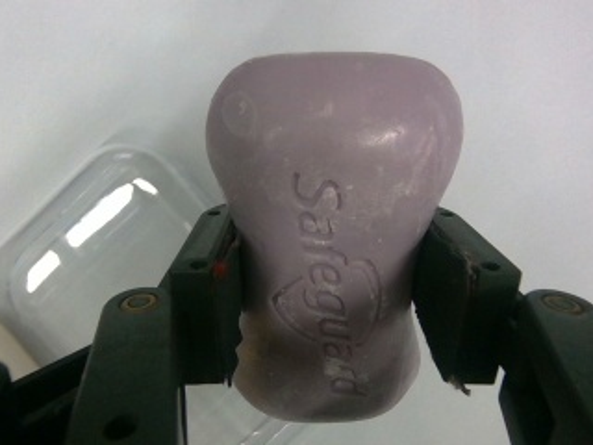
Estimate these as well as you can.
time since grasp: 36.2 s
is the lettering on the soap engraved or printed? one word engraved
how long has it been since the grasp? it's been 36.2 seconds since the grasp.
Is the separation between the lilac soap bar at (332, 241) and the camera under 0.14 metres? Yes.
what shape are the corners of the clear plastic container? the corner you can see is rounded.
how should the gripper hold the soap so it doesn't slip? firmly, around its narrower middle
